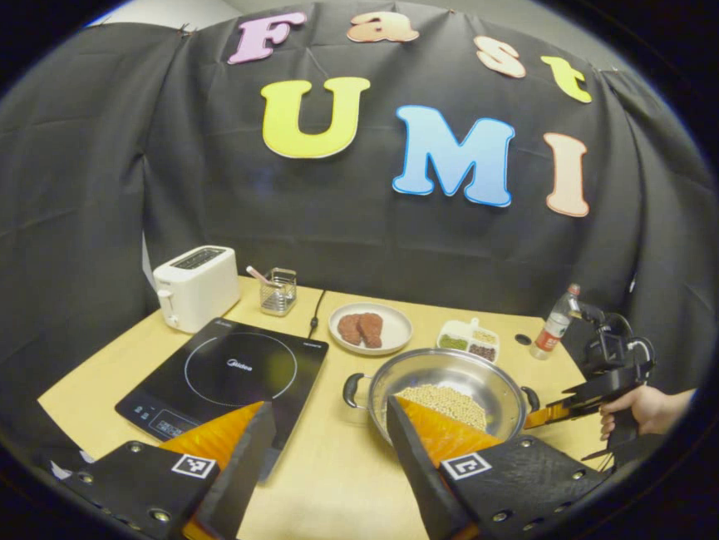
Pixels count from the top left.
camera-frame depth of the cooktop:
15.4 inches
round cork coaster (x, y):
Not visible
